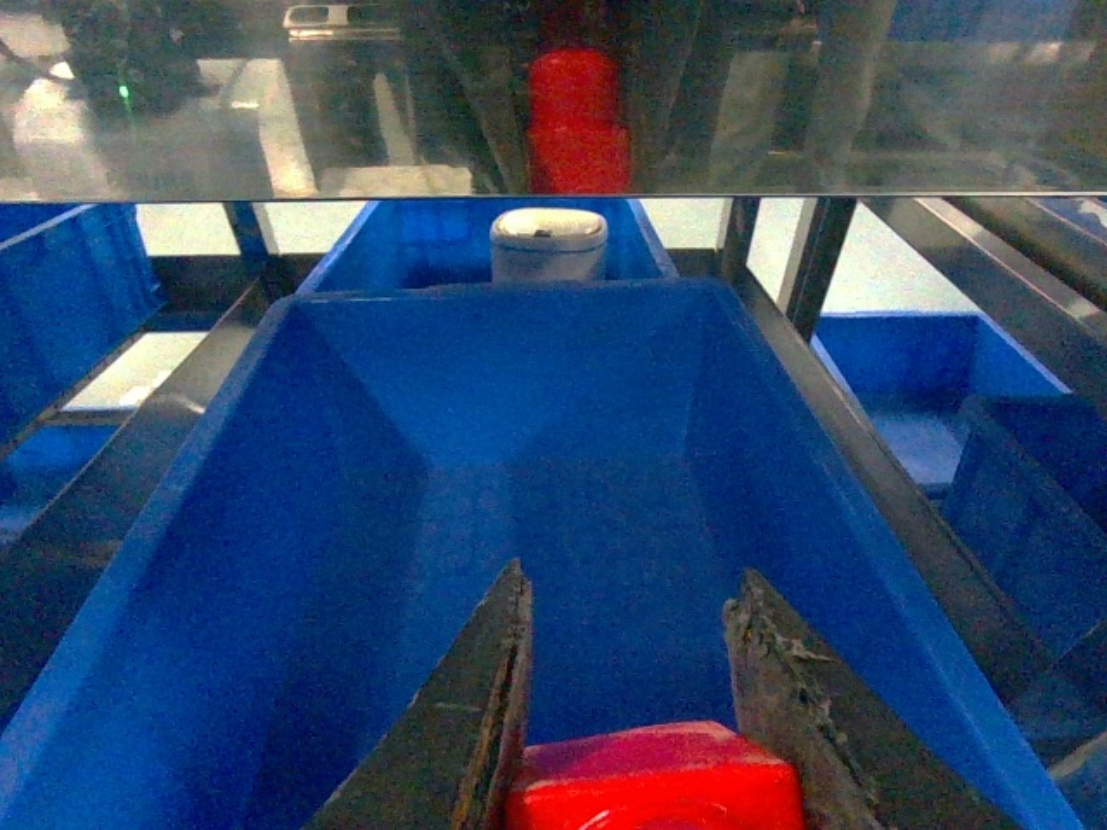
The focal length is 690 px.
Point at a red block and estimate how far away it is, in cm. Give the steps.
Pixel: (652, 782)
Endpoints: (518, 775), (796, 775)
Span in pixels = 796 - 518 = 278 px
True span ~ 3.1 cm
Distance = focal length * true span / span in pixels = 690 * 3.1 / 278 = 7.7 cm
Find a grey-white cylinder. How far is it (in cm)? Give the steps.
Pixel: (547, 242)
Endpoints: (492, 245), (606, 243)
Span in pixels = sqrt((606 - 492)**2 + (245 - 243)**2) = 114 px
True span ~ 13.3 cm
Distance = focal length * true span / span in pixels = 690 * 13.3 / 114 = 80.5 cm
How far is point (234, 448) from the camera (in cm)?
40.6
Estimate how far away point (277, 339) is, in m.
0.493
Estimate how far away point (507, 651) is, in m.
0.076
